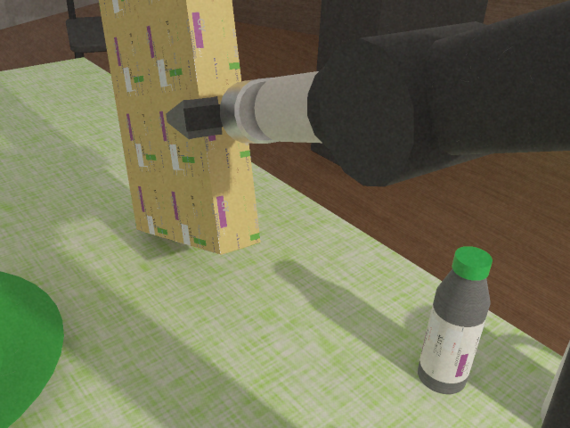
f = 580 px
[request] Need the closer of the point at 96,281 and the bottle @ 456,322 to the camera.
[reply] bottle @ 456,322
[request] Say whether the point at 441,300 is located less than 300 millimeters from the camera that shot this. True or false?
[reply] False
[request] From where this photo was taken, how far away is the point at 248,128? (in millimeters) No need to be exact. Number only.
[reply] 445
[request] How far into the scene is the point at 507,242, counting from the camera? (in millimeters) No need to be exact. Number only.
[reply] 1973
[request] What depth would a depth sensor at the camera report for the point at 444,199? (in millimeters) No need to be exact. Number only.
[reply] 2202
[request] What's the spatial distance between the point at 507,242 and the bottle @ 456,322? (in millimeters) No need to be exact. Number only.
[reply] 1607
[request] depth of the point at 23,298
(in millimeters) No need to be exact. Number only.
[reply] 593
